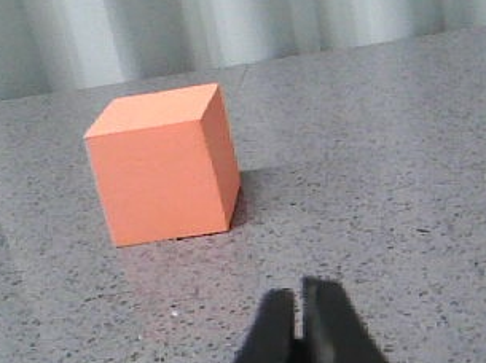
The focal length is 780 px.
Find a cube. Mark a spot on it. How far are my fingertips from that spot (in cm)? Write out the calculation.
Where the fingertips would meet: pixel (309, 344), depth ≈ 11.7 cm
Cube: pixel (161, 152), depth ≈ 38.4 cm
Forward = object depth − fingertip depth = 38.4 − 11.7 = 26.7 cm
Right of the fingertips ≈ -6.6 cm
Down from the fingertips ≈ -2.1 cm
Straight-line distance = √(forward² + right² + down²) = √(26.7² + (-6.6)² + (-2.1)²) = 27.6 cm
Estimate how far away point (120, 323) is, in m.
0.332
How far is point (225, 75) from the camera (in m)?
0.684
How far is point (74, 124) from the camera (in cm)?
62.2
